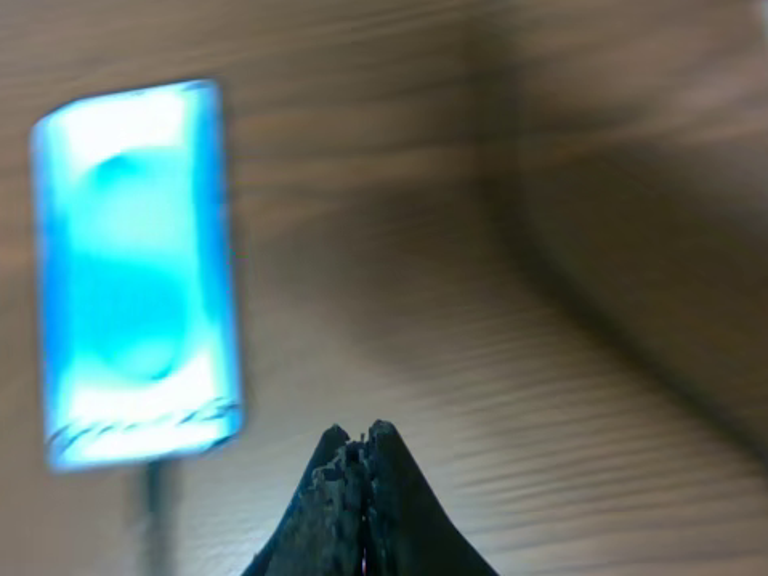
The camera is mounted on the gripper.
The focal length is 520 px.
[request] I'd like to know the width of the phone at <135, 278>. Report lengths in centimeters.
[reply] 8.7cm.
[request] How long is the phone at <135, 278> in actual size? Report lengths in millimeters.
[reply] 165mm.
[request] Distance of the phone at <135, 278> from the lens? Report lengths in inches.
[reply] 8.7in.
